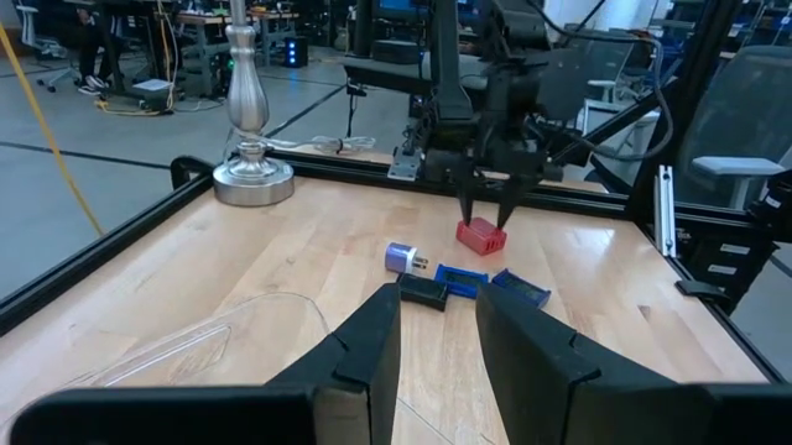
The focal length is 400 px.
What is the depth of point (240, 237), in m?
0.536
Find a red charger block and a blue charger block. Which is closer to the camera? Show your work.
Red charger block: at (479, 235), depth ~ 55.5 cm
Blue charger block: at (463, 279), depth ~ 47.6 cm
Depths: 47.6 < 55.5
Answer: blue charger block
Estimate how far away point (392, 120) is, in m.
3.743
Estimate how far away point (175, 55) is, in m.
4.037
